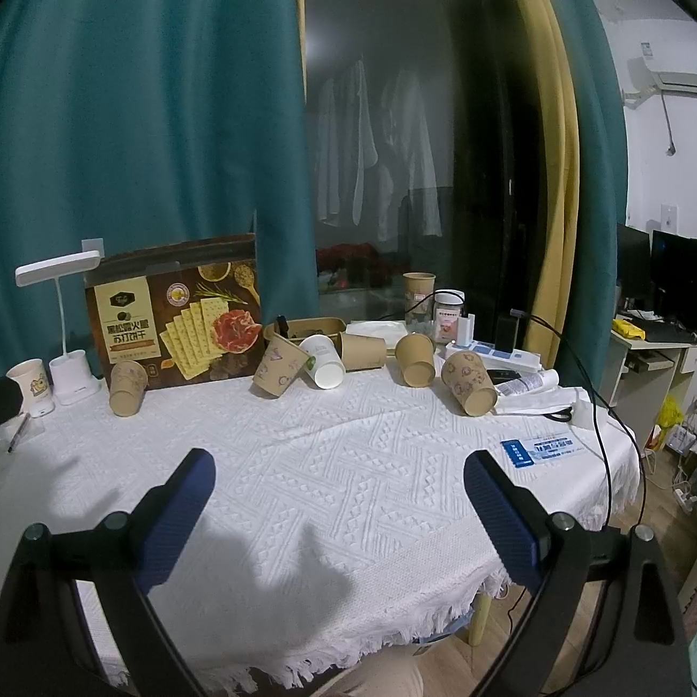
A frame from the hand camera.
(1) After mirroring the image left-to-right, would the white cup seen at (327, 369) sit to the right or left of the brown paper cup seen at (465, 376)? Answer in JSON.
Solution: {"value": "right"}
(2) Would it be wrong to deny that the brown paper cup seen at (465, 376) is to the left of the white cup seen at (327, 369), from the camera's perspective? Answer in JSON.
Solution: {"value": "no"}
